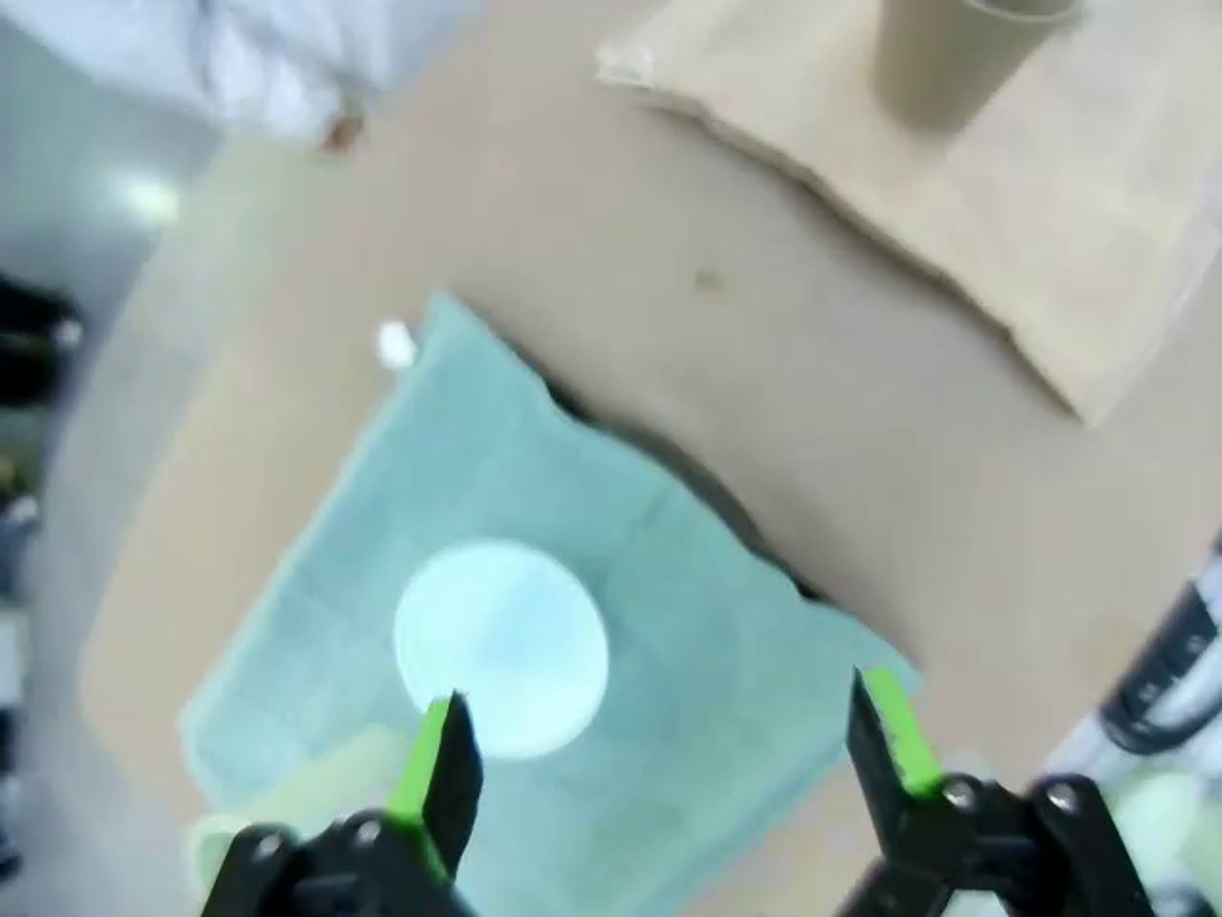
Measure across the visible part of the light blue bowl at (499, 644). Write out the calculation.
Real span ≈ 11.7 cm
Edges: (411, 580), (596, 712)
Span in the image = sqrt((596 - 411)^2 + (712 - 580)^2) = 227 px
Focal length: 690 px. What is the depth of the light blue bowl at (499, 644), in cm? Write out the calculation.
Distance = focal length * real span / span in the image = 690 * 11.7 / 227 = 35.6 cm
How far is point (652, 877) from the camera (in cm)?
39.1
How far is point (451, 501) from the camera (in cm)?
38.3
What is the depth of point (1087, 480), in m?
0.340
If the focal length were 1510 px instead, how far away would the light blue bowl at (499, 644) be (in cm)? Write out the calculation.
Distance = focal length * real span / span in the image = 1510 * 11.7 / 227 = 77.8 cm
